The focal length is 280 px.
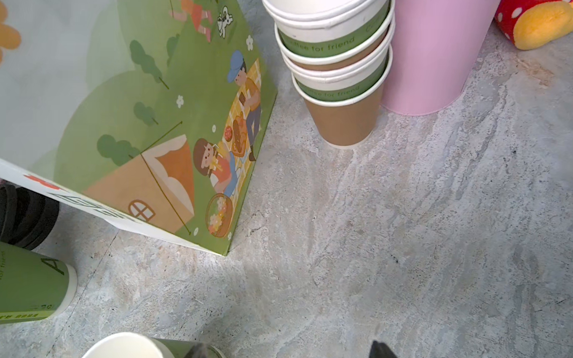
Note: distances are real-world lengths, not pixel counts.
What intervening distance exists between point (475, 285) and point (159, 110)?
284 millimetres

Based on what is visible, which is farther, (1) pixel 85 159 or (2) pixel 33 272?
(2) pixel 33 272

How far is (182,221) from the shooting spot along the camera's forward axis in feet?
0.773

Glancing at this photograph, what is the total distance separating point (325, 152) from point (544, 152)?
20.5 cm

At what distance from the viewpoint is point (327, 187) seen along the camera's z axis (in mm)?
309

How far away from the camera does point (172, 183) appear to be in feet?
0.725

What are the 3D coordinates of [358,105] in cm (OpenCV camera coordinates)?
(6.2, -5.8, 24.6)

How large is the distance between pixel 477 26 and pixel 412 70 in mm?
53

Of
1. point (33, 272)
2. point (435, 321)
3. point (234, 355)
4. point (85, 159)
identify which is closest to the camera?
point (85, 159)

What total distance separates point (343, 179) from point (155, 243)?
9.16 inches

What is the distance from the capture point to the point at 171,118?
214 mm

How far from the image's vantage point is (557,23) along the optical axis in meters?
0.254

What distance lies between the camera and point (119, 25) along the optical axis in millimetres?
168

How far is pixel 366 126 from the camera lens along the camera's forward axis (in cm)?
28.7

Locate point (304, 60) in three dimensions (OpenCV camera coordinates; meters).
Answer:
(0.013, -0.077, 0.204)

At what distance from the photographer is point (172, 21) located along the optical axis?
0.671 feet

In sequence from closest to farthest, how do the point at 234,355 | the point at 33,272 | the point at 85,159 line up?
the point at 85,159
the point at 234,355
the point at 33,272

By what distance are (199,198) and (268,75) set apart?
176 millimetres

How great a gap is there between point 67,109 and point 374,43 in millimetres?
188

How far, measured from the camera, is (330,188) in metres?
0.308

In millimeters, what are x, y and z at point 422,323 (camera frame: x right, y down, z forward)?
(116, 116, 236)

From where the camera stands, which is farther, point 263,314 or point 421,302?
point 263,314

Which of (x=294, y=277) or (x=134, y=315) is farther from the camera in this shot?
(x=134, y=315)
